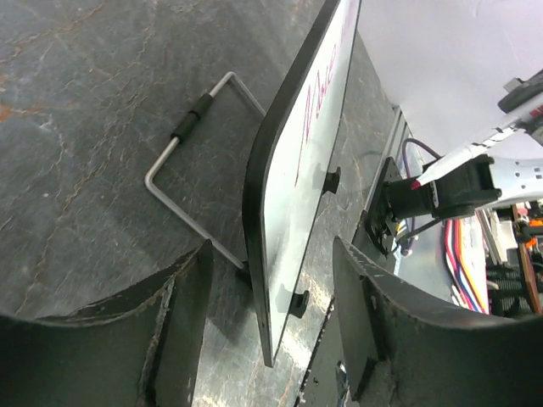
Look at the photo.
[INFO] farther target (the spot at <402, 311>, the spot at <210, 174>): The spot at <210, 174>
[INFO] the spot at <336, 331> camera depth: 35.9cm
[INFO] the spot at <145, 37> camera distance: 24.6cm
